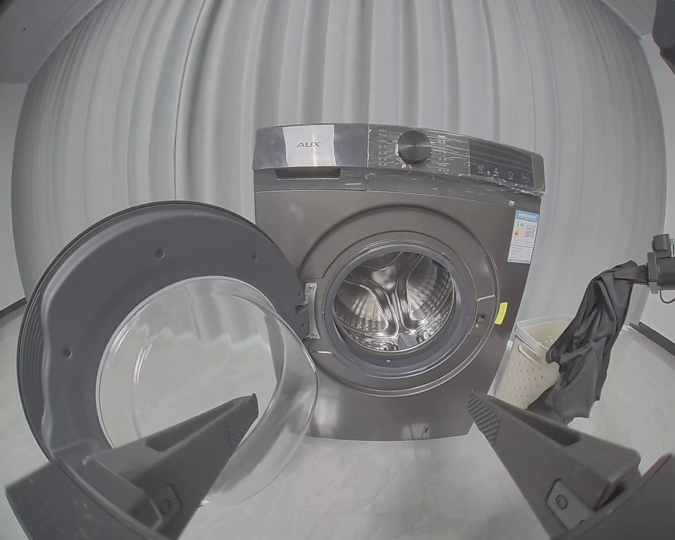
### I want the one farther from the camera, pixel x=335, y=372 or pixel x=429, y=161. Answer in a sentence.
Between pixel x=429, y=161 and pixel x=335, y=372, the one that lies farther from the camera is pixel x=335, y=372.

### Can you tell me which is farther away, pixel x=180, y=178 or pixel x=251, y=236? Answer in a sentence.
Of the pair pixel x=180, y=178 and pixel x=251, y=236, the one farther out is pixel x=180, y=178.

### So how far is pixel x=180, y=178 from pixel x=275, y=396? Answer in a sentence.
In the real scene, pixel x=180, y=178 and pixel x=275, y=396 are separated by 103.6 cm, point to point.

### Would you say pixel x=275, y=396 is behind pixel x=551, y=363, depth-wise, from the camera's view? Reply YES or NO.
NO

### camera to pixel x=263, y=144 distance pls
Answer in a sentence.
The image puts pixel x=263, y=144 at a depth of 38.9 cm.

